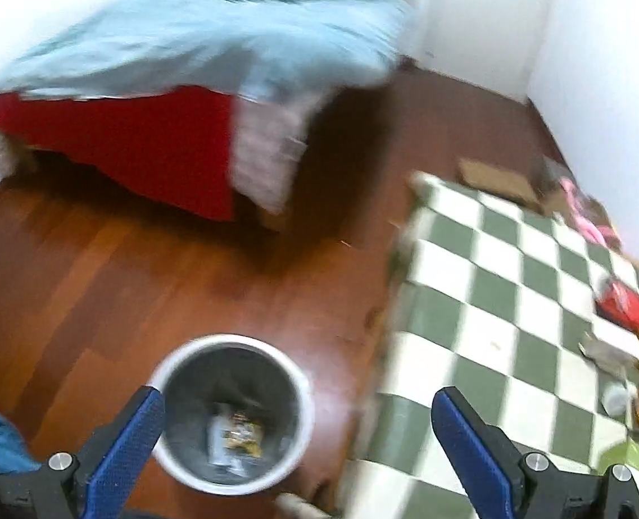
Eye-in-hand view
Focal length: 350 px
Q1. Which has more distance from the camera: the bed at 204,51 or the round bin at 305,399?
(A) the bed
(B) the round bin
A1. (A)

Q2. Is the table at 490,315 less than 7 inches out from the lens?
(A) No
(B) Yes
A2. (A)

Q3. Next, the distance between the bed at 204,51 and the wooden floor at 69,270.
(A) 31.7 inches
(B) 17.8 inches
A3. (A)

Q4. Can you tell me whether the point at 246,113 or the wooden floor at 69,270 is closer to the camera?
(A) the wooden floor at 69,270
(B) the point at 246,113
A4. (B)

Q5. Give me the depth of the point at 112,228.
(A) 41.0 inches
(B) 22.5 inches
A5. (A)

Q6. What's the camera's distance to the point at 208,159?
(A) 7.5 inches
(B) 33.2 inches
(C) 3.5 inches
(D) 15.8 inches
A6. (B)

